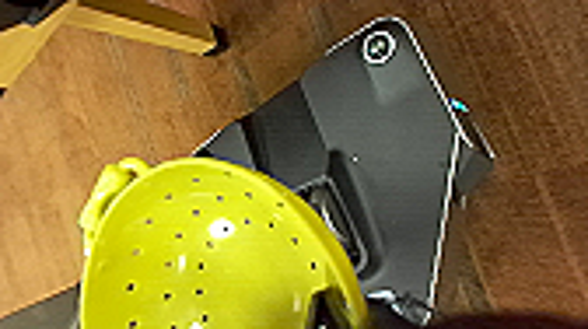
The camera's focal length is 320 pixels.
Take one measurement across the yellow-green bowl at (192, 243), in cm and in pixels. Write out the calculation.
True span ~ 11.0 cm
Edges: (85, 243), (337, 243)
Apparent span = 337 - 85 = 252 px
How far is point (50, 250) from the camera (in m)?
2.118
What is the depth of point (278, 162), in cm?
72.5
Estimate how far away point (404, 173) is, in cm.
53.4
